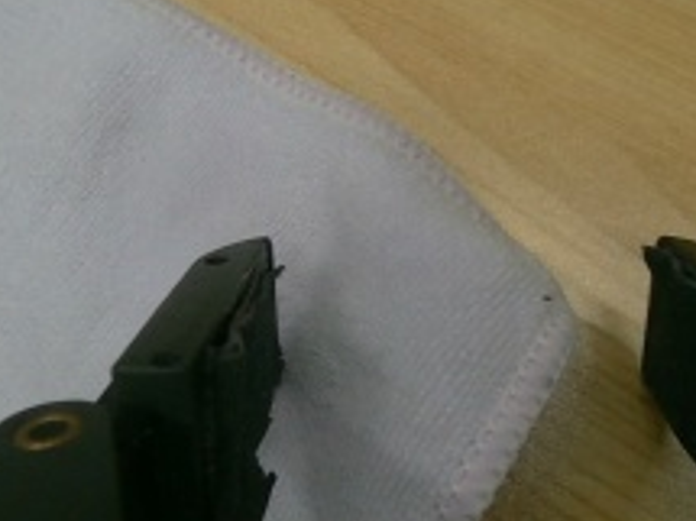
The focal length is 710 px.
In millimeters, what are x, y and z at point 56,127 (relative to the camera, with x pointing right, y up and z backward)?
(-52, 24, -131)

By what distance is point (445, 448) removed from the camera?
8.9cm

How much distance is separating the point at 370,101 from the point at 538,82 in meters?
0.03

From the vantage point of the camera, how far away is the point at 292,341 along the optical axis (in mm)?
98

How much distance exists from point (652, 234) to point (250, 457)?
0.08 metres

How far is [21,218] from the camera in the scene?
0.410 ft

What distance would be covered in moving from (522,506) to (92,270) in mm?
71

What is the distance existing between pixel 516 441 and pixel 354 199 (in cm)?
4.0

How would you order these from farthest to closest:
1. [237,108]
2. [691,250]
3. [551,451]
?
1. [237,108]
2. [551,451]
3. [691,250]

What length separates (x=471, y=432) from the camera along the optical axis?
0.293ft

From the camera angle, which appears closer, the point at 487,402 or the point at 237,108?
the point at 487,402

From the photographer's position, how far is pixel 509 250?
4.26 inches

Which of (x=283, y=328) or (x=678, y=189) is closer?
(x=283, y=328)

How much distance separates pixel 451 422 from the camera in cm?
9.0

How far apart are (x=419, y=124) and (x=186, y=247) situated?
1.93 inches

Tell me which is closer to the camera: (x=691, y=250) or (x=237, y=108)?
(x=691, y=250)

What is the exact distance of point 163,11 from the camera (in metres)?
0.14

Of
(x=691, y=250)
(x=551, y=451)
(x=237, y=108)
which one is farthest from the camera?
(x=237, y=108)

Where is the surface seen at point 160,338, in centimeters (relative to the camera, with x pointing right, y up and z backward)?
(-1.8, -0.8, -7.1)

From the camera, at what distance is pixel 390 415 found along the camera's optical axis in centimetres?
9.1

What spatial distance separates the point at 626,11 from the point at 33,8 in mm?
117

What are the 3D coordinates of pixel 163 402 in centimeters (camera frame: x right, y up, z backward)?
(-1.7, -1.3, -6.6)

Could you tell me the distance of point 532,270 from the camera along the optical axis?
0.375ft
